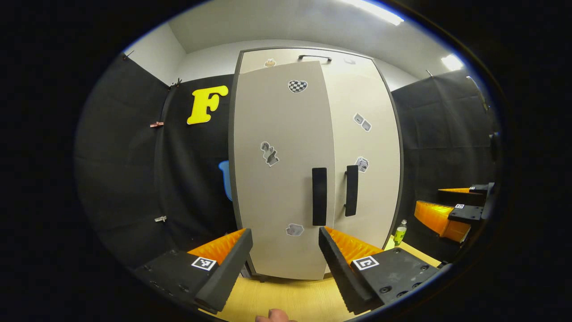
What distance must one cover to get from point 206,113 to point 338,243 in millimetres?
1021

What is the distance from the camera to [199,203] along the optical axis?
31.04 inches

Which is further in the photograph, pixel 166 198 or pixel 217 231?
pixel 217 231

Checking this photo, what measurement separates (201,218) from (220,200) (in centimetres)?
21.6

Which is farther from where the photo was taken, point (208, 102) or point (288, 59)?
point (208, 102)

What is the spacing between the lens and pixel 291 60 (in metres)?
0.366

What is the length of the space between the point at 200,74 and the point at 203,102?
0.353m

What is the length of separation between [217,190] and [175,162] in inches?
14.38

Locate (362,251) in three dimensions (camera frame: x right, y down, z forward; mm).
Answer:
(61, 79, 79)

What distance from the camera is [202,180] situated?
2.639ft

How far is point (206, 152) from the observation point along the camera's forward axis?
0.815 m

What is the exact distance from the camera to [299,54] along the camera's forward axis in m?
0.367

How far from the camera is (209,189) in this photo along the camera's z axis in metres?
0.814

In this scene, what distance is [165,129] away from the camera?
27.76 inches

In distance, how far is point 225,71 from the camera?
0.823m

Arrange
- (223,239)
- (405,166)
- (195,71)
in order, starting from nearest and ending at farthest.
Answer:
(223,239) → (405,166) → (195,71)

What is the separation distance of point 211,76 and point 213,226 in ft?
4.156

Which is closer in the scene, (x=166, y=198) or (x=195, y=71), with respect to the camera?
(x=166, y=198)

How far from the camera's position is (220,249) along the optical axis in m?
0.088

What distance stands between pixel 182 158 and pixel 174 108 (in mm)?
447

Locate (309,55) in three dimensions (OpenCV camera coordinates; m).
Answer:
(0.085, -0.422, 0.359)

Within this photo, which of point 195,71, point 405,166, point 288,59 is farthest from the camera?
point 195,71

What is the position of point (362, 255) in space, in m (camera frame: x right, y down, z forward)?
(0.057, 0.079, 0.073)
